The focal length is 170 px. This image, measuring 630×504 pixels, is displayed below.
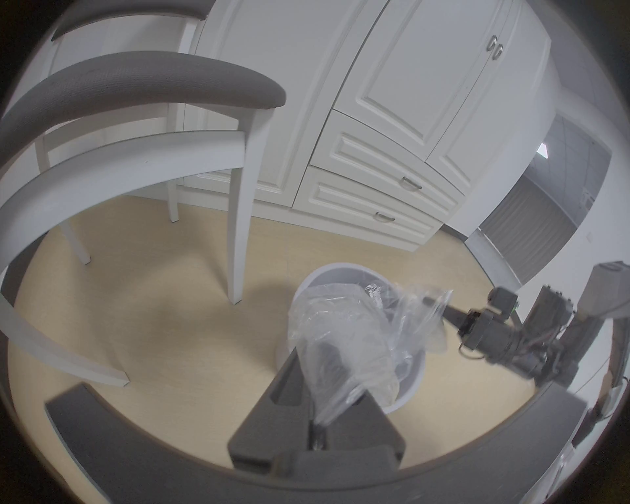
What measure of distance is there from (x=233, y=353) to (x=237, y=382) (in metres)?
0.064

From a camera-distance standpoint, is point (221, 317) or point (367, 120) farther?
point (367, 120)

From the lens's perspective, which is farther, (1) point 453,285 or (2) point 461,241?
(2) point 461,241

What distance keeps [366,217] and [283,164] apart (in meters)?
0.402

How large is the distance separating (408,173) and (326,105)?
37.8cm

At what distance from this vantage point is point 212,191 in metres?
0.531

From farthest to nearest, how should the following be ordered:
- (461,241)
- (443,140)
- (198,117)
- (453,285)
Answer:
1. (461,241)
2. (453,285)
3. (443,140)
4. (198,117)

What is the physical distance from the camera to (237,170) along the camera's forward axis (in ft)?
0.573

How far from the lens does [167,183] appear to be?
378mm

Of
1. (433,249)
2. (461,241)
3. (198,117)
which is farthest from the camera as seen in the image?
(461,241)

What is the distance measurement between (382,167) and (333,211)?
24.8 centimetres

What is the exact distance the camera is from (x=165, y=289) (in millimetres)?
342

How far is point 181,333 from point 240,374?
6.27 inches

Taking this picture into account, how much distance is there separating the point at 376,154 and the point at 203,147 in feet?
1.753

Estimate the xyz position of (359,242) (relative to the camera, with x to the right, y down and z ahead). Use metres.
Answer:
(0.211, -0.047, 0.798)

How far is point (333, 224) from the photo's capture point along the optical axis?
2.385 ft

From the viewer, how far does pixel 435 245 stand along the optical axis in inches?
49.17

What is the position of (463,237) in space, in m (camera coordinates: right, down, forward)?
(2.003, -0.206, 1.832)

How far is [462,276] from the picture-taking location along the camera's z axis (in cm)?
110.3

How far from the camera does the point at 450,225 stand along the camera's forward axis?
163.2 centimetres

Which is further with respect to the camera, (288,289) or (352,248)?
(352,248)

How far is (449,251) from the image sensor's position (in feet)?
4.360

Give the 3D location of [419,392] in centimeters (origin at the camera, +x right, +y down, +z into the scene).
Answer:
(33.2, 44.4, 38.7)
